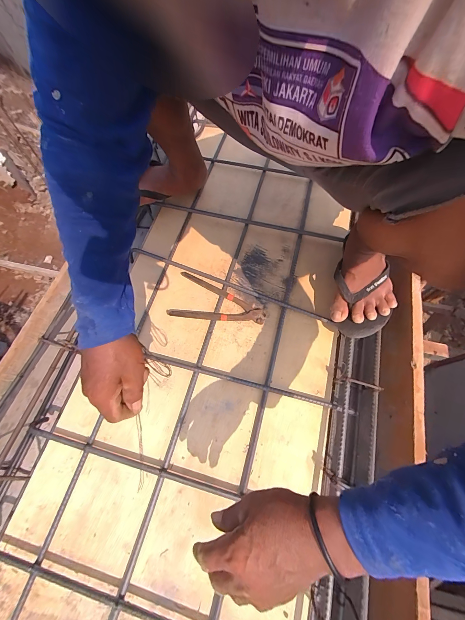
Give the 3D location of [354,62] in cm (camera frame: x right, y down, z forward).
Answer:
(7.0, -14.2, 14.7)

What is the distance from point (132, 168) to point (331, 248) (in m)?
0.49

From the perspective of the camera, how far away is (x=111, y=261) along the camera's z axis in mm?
314

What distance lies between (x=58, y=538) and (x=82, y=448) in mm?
135

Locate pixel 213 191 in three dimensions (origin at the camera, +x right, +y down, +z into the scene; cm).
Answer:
(-5.5, -34.2, 74.2)

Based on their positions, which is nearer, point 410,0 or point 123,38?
point 410,0

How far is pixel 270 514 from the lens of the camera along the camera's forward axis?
248mm

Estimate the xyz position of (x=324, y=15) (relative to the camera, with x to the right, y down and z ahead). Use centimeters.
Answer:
(5.3, -17.2, 15.0)

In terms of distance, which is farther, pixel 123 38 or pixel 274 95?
pixel 123 38

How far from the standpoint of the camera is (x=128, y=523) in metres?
0.44

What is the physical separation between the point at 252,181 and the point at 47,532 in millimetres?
894

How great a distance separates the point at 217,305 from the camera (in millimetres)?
600

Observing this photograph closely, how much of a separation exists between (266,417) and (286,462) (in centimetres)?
8.3

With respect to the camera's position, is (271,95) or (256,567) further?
(256,567)

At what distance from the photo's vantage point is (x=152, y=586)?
0.41 m

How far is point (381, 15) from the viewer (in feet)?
0.42

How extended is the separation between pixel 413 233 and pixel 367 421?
1.484 feet

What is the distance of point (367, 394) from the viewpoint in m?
0.56

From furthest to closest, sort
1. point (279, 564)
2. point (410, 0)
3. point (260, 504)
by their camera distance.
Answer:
point (260, 504), point (279, 564), point (410, 0)

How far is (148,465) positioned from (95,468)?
0.317 ft

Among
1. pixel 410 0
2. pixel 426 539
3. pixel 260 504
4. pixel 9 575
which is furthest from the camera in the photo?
pixel 9 575

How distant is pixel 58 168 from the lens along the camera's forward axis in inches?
10.75

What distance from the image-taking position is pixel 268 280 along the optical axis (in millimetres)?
627
